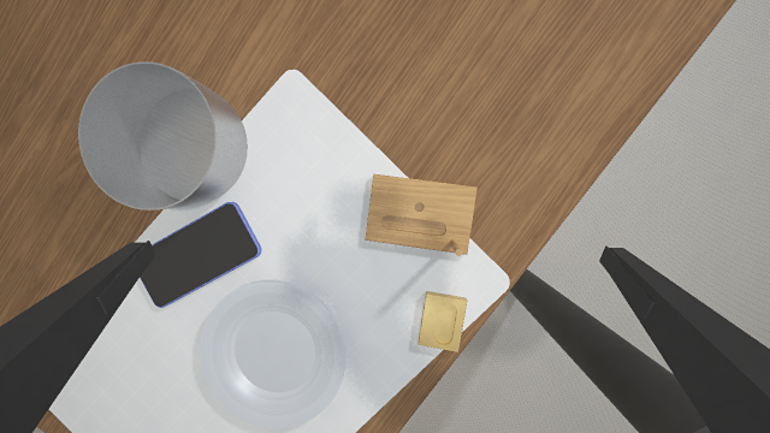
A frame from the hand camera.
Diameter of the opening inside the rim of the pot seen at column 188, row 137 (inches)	6 in
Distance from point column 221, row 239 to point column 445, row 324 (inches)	11 in
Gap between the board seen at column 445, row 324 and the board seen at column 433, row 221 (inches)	2 in
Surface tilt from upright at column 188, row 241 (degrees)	90°
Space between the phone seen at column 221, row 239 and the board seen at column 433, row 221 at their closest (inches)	5 in
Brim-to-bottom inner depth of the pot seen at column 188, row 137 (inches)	3 in
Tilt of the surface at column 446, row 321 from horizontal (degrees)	1°
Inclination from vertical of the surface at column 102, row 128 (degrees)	2°
